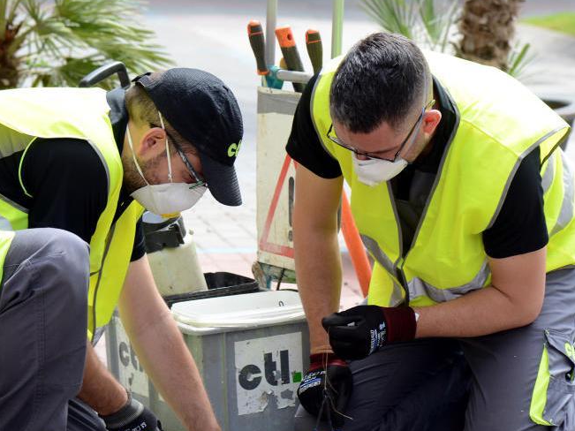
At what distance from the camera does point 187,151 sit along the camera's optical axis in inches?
137

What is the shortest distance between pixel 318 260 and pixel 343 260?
2664 millimetres

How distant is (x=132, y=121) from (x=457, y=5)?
15.2 ft

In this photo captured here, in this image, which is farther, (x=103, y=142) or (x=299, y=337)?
(x=299, y=337)

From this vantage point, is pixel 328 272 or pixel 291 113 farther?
pixel 291 113

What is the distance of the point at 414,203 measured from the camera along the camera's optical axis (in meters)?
3.93

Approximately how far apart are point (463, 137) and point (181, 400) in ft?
3.25

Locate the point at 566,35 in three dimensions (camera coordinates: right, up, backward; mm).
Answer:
(3086, 1988, -16333)

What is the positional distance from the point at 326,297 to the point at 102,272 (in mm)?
799

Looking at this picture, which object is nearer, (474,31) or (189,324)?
(189,324)

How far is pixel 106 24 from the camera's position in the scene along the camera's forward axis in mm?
6273

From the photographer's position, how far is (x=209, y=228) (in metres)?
7.30

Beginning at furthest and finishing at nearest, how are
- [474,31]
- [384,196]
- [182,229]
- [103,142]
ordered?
[474,31] > [182,229] > [384,196] > [103,142]

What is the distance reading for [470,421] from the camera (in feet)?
13.2

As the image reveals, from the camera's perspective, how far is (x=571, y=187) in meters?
4.17

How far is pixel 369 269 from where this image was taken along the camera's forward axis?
193 inches

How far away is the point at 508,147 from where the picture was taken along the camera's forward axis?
3.78m

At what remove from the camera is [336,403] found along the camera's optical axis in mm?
4130

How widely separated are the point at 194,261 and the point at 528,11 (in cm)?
1522

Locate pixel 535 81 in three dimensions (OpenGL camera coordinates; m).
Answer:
(2.23, 1.20, -13.28)

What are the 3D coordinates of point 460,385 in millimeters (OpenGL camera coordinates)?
(494, -486, -4199)

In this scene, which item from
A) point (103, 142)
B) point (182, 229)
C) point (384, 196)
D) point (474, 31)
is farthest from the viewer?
point (474, 31)

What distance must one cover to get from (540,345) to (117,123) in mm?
1366
